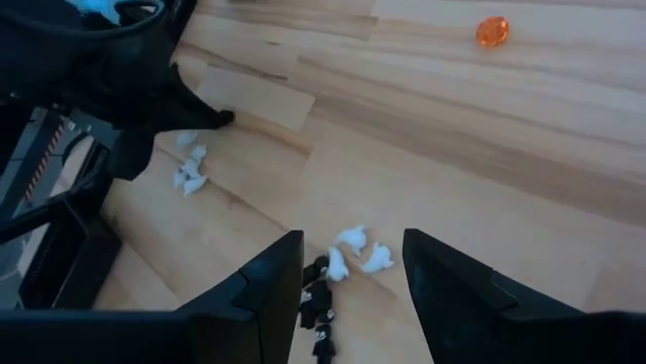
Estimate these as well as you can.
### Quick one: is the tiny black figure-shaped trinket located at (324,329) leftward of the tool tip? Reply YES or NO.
YES

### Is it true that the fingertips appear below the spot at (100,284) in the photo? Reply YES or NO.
NO

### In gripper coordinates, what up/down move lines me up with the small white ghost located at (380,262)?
down: 3.7 inches

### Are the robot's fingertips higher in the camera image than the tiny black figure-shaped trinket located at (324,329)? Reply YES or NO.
YES

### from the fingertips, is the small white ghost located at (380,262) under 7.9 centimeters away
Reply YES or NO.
NO

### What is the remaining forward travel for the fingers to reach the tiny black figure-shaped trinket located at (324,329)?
4.6 inches

